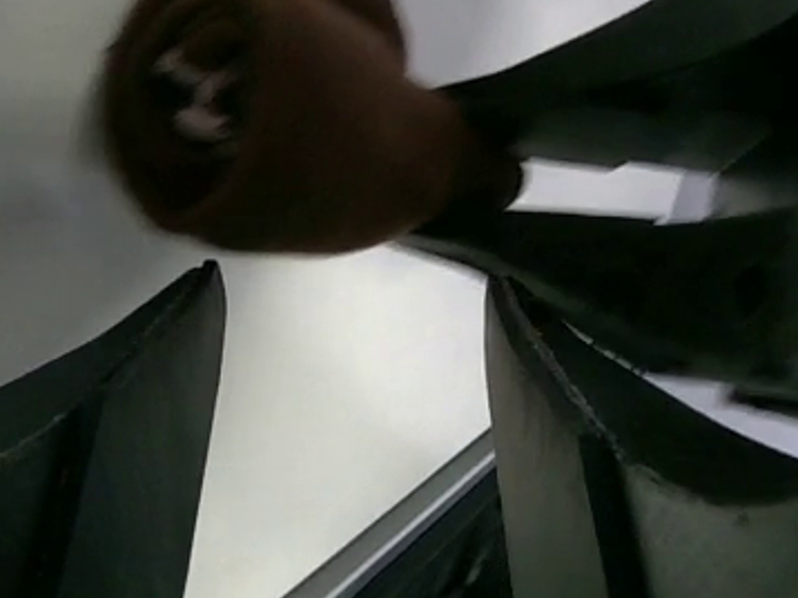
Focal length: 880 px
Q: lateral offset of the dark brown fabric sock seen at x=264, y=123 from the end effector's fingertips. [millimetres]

12 mm to the left

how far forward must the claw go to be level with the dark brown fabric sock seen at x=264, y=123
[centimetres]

roughly 0.5 cm

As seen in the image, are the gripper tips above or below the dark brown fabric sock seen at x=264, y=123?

below

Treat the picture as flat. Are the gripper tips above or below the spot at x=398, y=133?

below

